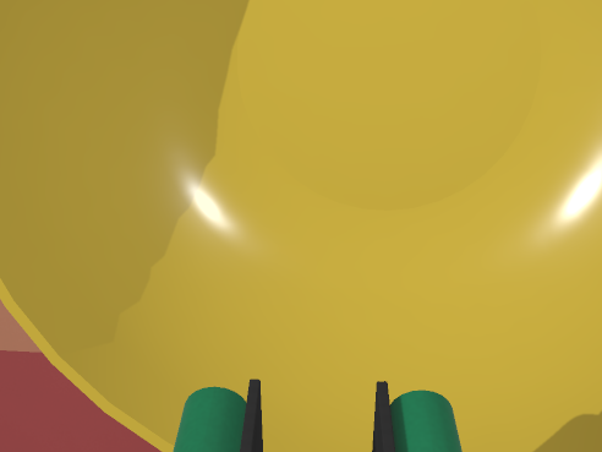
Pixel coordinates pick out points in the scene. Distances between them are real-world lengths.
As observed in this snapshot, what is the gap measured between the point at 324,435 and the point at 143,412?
1.68 inches

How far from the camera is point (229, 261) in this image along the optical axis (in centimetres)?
18.7

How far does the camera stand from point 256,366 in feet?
0.58

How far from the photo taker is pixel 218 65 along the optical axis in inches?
7.24

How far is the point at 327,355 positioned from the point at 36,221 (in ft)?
0.26

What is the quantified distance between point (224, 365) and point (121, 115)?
0.230 ft

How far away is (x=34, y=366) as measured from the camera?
23.0 cm

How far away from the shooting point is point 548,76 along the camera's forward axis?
6.54 inches

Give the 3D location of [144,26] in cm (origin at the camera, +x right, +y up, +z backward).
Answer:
(-4.1, 5.2, -17.8)

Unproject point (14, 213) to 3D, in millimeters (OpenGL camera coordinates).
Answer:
(-68, 3, -163)

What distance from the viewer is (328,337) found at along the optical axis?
0.592 feet

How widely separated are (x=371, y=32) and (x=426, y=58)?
0.051 ft

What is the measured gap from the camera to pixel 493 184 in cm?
17.6

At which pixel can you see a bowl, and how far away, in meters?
(335,172), 0.185 meters

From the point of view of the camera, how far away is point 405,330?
178 mm
